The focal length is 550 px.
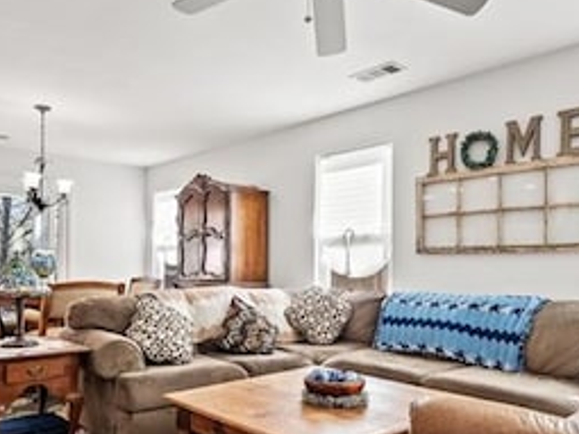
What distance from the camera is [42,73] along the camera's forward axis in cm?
419

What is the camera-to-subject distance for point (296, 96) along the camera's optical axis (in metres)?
4.71

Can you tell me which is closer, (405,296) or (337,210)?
(405,296)

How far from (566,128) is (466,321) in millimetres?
1391

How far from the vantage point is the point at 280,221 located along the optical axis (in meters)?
5.67

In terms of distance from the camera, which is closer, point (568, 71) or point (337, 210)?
point (568, 71)

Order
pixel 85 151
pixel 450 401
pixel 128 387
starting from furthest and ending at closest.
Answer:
pixel 85 151, pixel 128 387, pixel 450 401

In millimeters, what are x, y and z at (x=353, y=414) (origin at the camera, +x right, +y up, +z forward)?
(258, -801, 2123)

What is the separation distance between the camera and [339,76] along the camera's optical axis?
165 inches

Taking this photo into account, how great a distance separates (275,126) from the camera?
567cm

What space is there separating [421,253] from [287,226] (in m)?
1.66

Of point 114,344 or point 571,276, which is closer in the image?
point 114,344

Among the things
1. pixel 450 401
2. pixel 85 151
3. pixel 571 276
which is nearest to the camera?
pixel 450 401

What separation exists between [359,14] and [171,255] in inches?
191

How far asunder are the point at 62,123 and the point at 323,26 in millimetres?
4132

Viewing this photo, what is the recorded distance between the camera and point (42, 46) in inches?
145

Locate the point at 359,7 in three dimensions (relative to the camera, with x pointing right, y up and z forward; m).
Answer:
(0.39, 1.13, 3.13)

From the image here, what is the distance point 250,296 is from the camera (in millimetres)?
4150

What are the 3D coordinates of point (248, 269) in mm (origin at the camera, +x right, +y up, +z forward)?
(-411, -567, 5608)

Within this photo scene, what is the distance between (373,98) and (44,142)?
12.8 feet

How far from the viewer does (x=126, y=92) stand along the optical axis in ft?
15.1

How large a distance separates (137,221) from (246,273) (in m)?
2.86

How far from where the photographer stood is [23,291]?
3.01 meters
